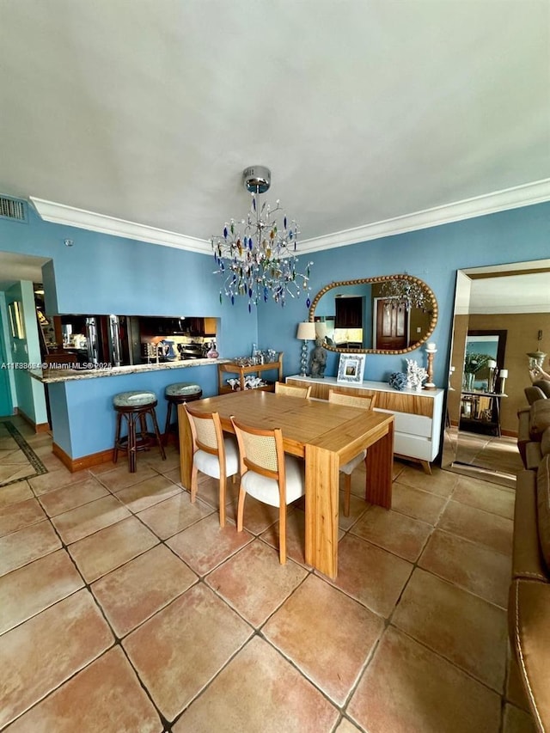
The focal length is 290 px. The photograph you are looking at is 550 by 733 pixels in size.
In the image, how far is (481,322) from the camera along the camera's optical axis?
2.74 meters

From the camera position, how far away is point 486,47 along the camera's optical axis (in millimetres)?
1195

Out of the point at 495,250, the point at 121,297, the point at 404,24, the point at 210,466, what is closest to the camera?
the point at 404,24

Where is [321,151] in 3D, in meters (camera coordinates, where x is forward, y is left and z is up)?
(1.84, -0.30, 1.39)

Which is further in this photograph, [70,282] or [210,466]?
[70,282]

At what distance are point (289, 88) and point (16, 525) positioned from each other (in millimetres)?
3257

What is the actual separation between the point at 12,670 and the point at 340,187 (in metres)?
3.38

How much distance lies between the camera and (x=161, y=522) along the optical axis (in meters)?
2.13

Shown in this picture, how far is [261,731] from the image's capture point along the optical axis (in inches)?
40.2

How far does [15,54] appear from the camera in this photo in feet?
3.90

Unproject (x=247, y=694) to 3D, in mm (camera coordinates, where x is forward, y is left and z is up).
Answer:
(1122, 106, -1288)

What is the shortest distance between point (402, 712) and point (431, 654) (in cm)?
29

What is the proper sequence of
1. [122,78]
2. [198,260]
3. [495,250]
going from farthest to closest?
1. [198,260]
2. [495,250]
3. [122,78]

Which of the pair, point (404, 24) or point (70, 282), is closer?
point (404, 24)

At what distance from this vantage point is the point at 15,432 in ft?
13.1

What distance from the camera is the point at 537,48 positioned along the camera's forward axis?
120 centimetres

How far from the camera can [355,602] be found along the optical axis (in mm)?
1502

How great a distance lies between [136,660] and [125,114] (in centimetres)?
262

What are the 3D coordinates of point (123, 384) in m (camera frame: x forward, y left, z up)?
(3.20, 1.70, -0.20)

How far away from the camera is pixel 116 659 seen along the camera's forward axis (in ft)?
4.09

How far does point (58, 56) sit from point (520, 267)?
334cm

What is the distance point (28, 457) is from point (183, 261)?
288 cm
